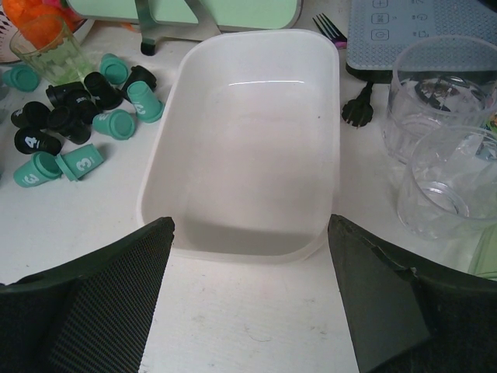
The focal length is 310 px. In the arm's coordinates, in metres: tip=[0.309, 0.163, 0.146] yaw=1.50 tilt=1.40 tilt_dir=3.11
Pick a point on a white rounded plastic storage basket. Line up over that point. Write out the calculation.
White rounded plastic storage basket: pixel (248, 155)
Where the gripper would land: (275, 285)
Error right in the image ≈ -0.023 m
Error up in the image ≈ 0.136 m
Image right, in the arm's axes = (cos(yaw), sin(yaw)) = (cos(1.50), sin(1.50)) = (0.071, 0.997)
Image up, in the arm's axes = (-sin(yaw), cos(yaw)) = (-0.997, 0.071)
Move = error right × image right + error up × image up = -0.023 × (0.071, 0.997) + 0.136 × (-0.997, 0.071) = (-0.137, -0.013) m
New position = tip + move = (0.309, 0.163) + (-0.137, -0.013) = (0.172, 0.150) m
Length of the move = √((-0.137)² + (-0.013)²) = 0.138 m
Lined up before moving (within 0.02 m)? 0.138 ≥ 0.02, so no
